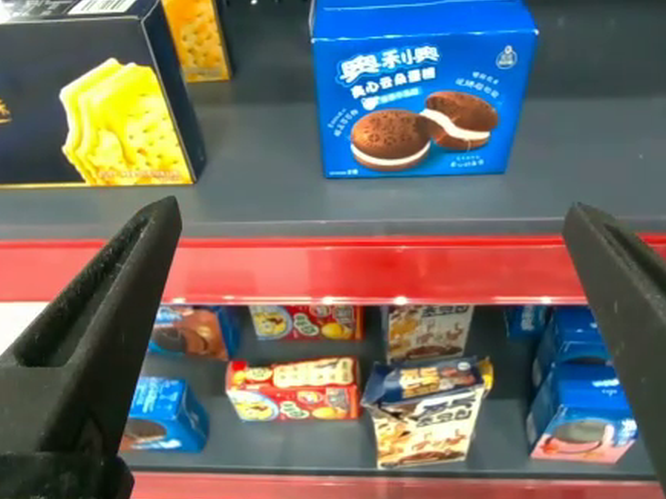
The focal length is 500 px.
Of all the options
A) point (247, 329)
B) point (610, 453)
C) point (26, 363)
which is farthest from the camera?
point (247, 329)

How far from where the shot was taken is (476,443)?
59.5cm

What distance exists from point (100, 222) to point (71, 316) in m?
0.22

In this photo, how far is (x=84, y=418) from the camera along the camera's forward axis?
77 mm

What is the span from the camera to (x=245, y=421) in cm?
62.4

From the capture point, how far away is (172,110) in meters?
0.27

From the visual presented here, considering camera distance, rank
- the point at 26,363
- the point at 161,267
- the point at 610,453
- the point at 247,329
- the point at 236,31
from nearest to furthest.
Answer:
the point at 26,363
the point at 161,267
the point at 236,31
the point at 610,453
the point at 247,329

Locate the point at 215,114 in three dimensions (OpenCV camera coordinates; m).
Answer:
(-0.084, -0.097, 0.356)

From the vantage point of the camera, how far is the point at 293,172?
308mm

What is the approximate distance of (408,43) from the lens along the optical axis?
0.24 metres

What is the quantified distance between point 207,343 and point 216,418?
0.320 feet

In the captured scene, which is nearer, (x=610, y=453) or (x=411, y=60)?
(x=411, y=60)

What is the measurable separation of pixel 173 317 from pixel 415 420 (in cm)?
33.3

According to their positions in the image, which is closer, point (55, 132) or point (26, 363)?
point (26, 363)

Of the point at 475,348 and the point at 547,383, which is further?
the point at 475,348

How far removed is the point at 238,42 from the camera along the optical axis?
1.401ft

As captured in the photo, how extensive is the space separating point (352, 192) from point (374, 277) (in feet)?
0.17

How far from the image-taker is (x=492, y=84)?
25.5cm

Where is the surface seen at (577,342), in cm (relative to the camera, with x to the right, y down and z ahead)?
(26.4, 10.0, 53.9)

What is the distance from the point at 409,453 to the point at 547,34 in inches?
17.10

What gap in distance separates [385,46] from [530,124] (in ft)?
0.45

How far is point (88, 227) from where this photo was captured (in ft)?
0.92

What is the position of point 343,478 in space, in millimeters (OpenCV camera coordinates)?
(12, 265, 580)
